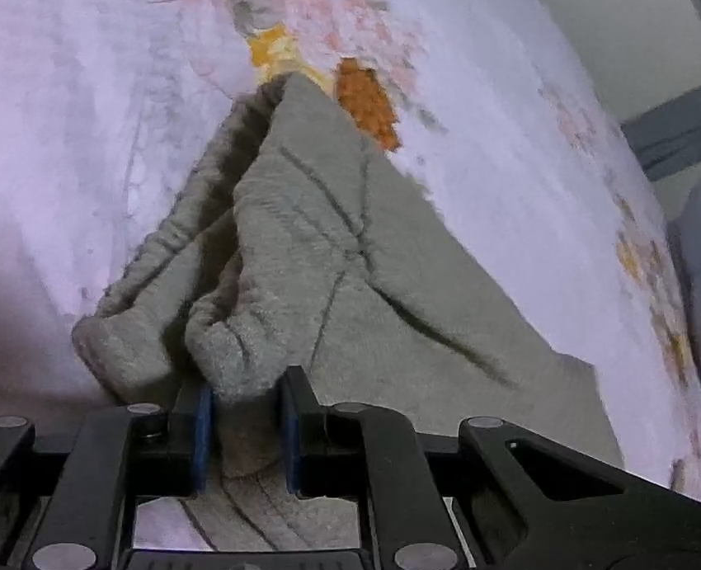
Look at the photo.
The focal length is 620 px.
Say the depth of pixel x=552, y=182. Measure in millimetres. 576 millimetres
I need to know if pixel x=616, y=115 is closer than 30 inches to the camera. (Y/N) N
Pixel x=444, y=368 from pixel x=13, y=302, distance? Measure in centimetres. 16.5 centimetres
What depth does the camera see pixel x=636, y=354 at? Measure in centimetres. 64.9 centimetres
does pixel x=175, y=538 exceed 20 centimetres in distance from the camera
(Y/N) N
